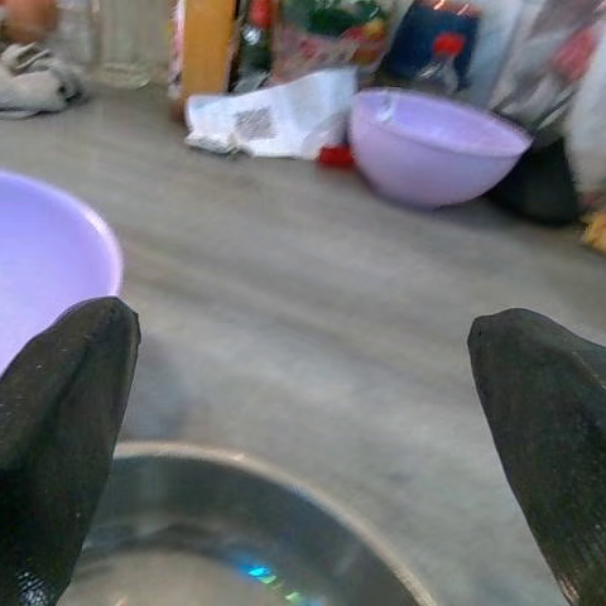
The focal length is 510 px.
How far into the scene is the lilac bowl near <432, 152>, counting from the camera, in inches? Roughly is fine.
14 in.

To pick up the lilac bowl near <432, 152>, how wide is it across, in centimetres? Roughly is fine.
12 cm.

